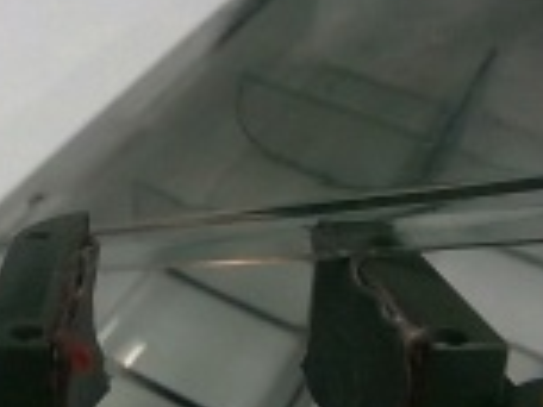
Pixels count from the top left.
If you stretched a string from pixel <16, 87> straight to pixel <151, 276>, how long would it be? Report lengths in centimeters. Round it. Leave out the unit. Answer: 10
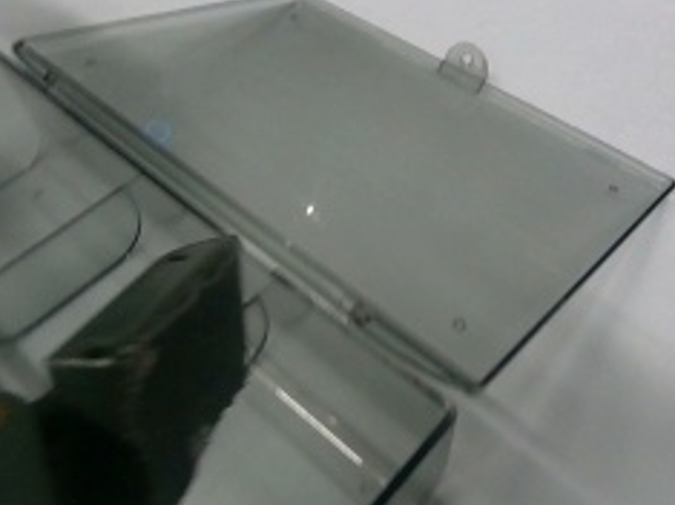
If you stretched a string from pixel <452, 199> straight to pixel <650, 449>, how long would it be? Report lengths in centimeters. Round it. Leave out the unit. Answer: 10
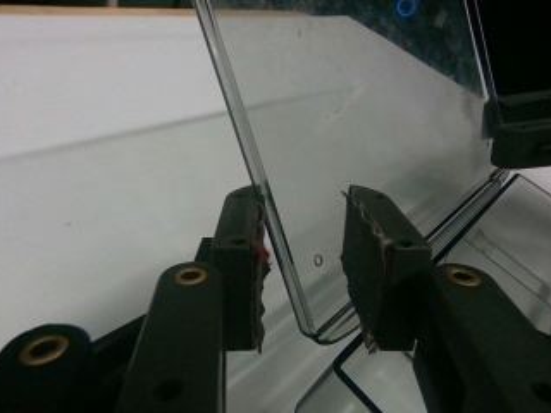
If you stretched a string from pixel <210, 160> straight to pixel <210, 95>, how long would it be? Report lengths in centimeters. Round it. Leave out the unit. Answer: 7
